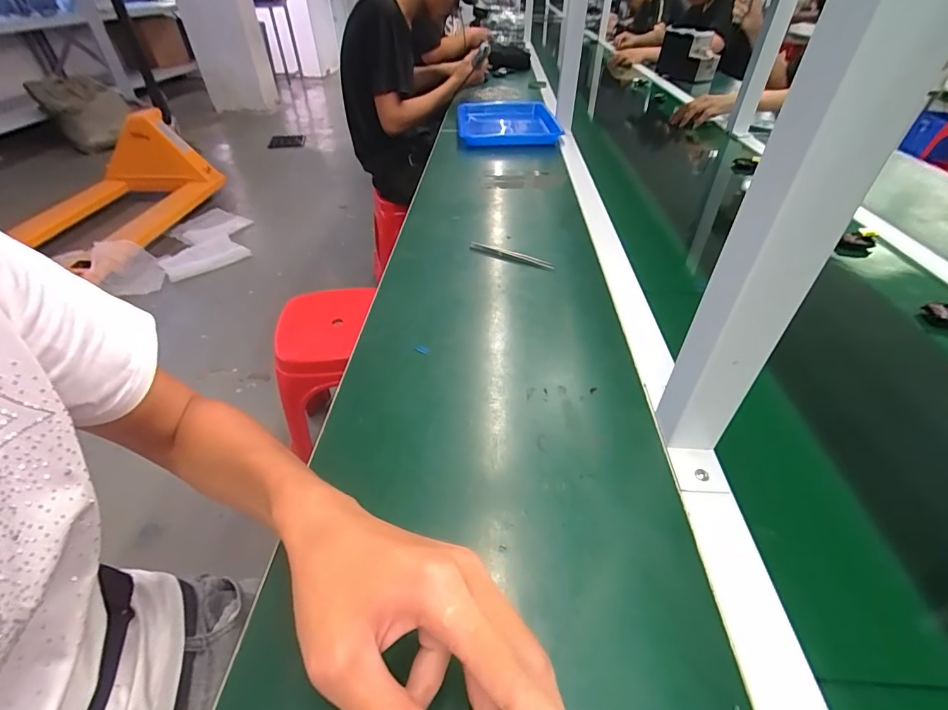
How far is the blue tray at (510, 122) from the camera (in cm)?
111.2
